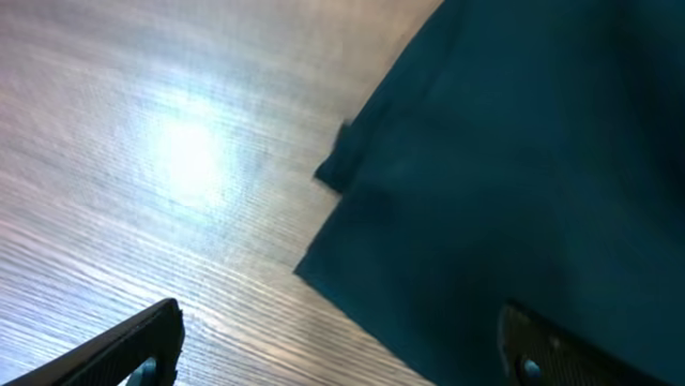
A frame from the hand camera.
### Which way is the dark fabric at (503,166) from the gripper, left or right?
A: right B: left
A: right

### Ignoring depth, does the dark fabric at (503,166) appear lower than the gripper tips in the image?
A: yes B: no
B: no

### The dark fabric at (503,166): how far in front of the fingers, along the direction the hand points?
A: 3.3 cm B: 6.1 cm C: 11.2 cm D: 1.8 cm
C: 11.2 cm

